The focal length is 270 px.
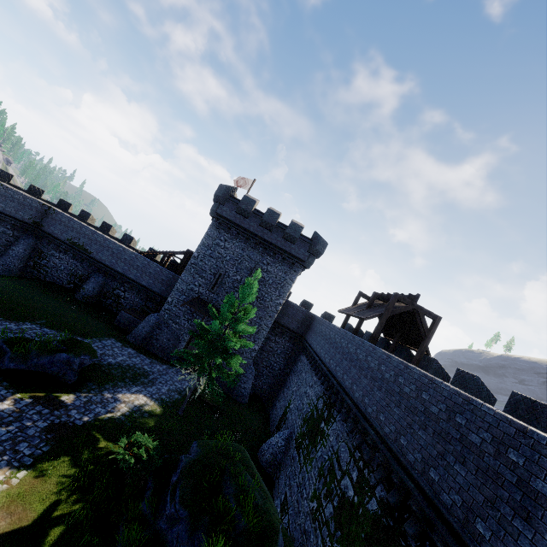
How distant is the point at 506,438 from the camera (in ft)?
18.5

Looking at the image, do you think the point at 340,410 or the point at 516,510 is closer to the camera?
the point at 516,510

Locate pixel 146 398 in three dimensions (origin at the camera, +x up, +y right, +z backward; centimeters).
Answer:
(-815, -827, -1781)

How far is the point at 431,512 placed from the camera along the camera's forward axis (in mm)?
6418

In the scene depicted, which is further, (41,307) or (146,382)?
(41,307)

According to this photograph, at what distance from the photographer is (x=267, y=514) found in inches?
380

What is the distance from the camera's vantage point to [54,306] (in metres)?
23.4

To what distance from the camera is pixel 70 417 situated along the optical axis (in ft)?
43.0

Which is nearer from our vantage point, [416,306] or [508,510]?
[508,510]

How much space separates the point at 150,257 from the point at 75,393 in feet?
67.4

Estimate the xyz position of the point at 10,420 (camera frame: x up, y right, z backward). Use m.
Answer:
(-6.16, -10.98, -11.42)

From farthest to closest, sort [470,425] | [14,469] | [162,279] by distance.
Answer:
1. [162,279]
2. [14,469]
3. [470,425]

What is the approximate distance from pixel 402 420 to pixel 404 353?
1047cm

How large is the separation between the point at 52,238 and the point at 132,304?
1102 centimetres

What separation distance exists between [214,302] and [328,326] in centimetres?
1100

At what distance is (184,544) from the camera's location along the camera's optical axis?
855 centimetres

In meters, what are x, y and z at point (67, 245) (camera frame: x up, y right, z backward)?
(2.96, -21.97, -29.11)

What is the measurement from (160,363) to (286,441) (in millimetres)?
12453

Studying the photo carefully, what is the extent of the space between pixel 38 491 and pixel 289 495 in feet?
36.3

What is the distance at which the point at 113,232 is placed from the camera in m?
34.3

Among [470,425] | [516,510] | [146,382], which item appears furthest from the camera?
[146,382]

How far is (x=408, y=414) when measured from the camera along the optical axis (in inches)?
338

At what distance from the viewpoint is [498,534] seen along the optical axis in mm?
4953
